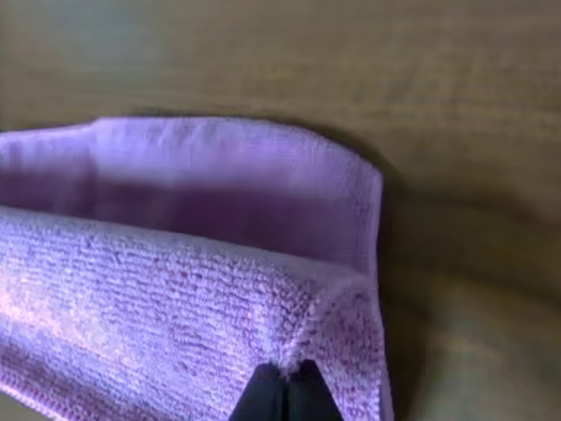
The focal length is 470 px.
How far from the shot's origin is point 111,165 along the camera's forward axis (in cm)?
23.4

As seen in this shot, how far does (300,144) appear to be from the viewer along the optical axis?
197mm

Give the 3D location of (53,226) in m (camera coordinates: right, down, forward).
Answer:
(-0.082, 0.006, 0.170)

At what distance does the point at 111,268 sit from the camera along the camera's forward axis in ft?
0.491

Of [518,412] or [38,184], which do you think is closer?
[518,412]

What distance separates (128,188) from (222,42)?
0.281 feet

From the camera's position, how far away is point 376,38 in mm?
204

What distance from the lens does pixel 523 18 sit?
0.181m

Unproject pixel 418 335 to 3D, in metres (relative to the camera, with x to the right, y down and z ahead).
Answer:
(0.049, 0.044, 0.165)

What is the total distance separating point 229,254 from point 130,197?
0.369ft

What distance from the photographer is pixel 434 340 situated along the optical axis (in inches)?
6.42

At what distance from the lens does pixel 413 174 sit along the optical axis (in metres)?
0.182

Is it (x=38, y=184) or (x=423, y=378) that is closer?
(x=423, y=378)

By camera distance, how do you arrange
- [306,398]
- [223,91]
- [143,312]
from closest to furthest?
[306,398] < [143,312] < [223,91]

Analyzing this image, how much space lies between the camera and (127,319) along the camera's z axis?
149 millimetres

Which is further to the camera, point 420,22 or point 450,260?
point 420,22

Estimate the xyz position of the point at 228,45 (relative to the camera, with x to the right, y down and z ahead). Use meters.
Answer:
(-0.026, -0.081, 0.235)

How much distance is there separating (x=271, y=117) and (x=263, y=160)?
25 mm

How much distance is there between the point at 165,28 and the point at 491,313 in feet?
0.693

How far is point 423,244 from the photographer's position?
0.173m

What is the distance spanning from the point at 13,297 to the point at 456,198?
0.171m

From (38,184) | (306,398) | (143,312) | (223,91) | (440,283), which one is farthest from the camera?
(38,184)
